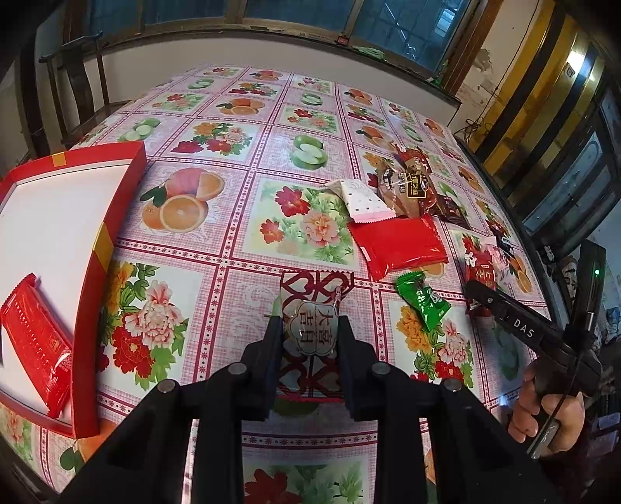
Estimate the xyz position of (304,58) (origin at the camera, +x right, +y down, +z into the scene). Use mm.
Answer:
(-25, -1047, 909)

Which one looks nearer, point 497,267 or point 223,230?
point 223,230

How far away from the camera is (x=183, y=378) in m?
0.118

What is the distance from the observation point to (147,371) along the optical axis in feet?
0.367

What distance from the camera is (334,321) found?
0.366ft

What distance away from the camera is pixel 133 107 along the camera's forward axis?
0.266 m

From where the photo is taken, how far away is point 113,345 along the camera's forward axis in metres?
0.112

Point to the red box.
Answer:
(97, 248)

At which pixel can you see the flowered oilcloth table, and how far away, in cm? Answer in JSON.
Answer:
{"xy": [241, 240], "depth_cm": 18.6}

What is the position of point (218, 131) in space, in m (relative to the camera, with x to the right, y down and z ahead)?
(-0.122, -0.174, 0.272)

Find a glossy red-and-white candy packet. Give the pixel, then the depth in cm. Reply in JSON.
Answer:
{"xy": [313, 333], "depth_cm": 10.9}

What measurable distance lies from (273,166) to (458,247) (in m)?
0.249

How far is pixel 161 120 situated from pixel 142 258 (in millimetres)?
254

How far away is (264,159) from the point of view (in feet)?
0.844

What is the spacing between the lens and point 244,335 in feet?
0.480

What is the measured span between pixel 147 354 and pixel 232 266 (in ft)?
0.297

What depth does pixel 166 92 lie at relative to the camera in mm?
319

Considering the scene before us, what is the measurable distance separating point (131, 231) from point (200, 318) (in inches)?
4.04

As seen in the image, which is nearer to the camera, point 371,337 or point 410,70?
point 371,337

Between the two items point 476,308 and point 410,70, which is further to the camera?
point 410,70
